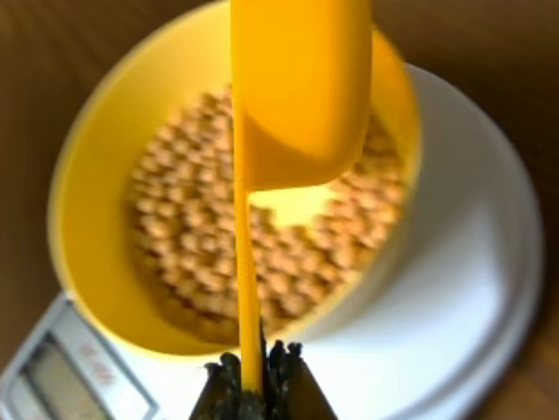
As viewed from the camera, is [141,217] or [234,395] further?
[141,217]

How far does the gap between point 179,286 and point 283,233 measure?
0.040 metres

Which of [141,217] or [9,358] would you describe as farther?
[9,358]

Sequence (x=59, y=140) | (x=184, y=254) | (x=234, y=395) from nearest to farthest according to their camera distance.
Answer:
1. (x=234, y=395)
2. (x=184, y=254)
3. (x=59, y=140)

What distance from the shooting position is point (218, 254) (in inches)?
7.58

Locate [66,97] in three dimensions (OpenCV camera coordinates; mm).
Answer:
(-126, -66, 333)

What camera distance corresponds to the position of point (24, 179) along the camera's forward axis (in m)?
0.320

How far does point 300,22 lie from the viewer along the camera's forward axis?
4.94 inches

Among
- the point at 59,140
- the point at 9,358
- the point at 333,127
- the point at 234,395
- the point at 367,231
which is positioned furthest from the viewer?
the point at 59,140

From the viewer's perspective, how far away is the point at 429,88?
20.3 cm

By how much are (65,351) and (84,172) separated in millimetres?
89

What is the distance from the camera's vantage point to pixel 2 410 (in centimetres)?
24.6

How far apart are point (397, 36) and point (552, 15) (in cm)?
6.3

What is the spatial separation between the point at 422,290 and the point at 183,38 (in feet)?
0.368

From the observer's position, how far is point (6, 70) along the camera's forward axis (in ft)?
1.202

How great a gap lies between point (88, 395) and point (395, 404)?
125mm

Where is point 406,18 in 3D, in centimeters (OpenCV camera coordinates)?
(5.7, -8.7, 26.7)

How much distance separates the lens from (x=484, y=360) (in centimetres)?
17.7

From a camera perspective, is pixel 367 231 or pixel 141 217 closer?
pixel 367 231

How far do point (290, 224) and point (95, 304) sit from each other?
6.5 centimetres

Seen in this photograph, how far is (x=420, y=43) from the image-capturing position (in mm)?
259

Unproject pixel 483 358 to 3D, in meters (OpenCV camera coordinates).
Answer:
(0.060, 0.044, 0.176)

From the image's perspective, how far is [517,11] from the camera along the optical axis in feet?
0.813
